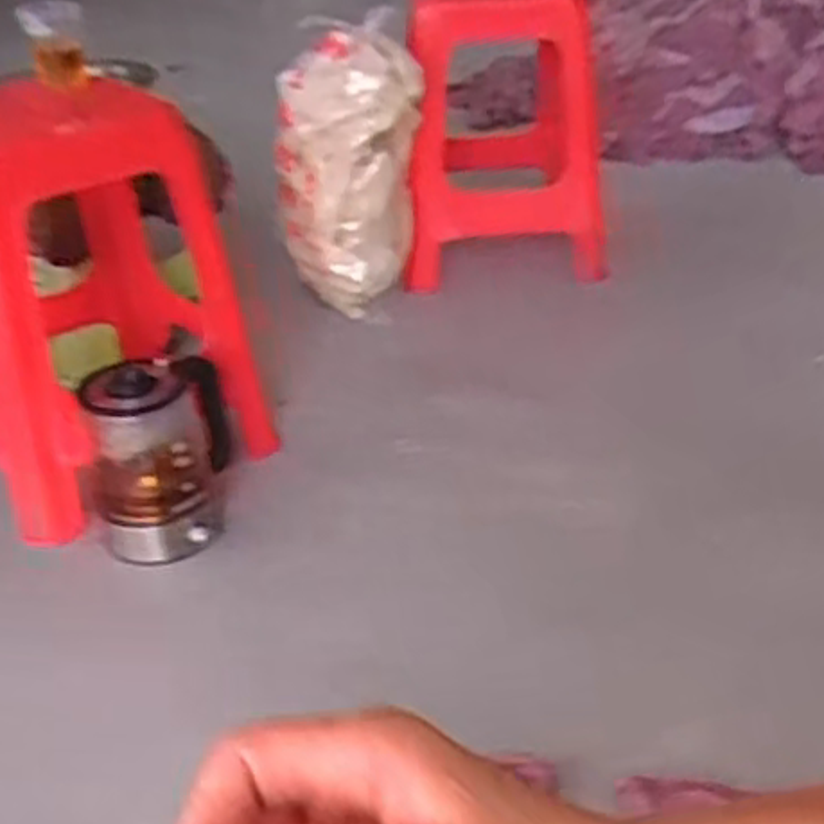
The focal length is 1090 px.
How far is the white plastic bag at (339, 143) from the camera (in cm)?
163.3
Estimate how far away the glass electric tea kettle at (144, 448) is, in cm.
121.2
